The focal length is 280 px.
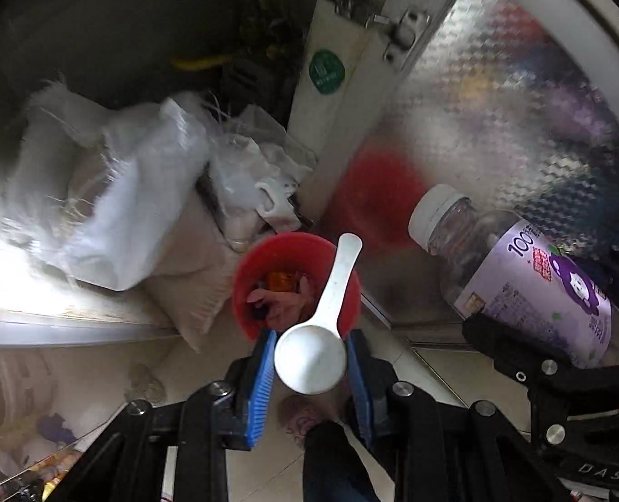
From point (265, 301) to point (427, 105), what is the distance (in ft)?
1.58

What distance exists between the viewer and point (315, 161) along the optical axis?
1.256 feet

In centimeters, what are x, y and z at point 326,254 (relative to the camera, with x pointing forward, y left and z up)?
(50.2, -3.2, -0.7)

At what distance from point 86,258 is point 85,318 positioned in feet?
0.25

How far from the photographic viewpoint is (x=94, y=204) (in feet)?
0.49

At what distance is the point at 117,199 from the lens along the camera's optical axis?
0.17 metres

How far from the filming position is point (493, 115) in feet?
0.52

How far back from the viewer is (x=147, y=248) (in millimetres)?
240

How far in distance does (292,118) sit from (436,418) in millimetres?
379

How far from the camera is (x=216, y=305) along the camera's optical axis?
1.700 feet

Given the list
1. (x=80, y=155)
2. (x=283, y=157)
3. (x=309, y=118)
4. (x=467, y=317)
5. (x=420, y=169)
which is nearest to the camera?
(x=467, y=317)

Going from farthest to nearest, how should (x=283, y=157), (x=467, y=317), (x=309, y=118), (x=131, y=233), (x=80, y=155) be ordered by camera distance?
1. (x=283, y=157)
2. (x=309, y=118)
3. (x=131, y=233)
4. (x=80, y=155)
5. (x=467, y=317)

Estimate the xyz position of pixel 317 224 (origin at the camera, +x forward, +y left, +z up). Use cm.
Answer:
(52.6, -1.5, 5.0)

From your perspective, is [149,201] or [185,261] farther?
[185,261]

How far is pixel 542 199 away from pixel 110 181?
33.6cm

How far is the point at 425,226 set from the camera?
137mm

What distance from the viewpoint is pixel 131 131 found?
6.81 inches

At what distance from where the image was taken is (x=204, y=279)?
50.2 centimetres

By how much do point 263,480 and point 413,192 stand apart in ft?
2.43

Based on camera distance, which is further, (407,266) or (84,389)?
(84,389)

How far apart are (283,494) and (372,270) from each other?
0.64 meters

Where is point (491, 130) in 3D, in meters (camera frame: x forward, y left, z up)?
(0.169, -0.142, 0.096)

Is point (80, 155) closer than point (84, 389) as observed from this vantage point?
Yes
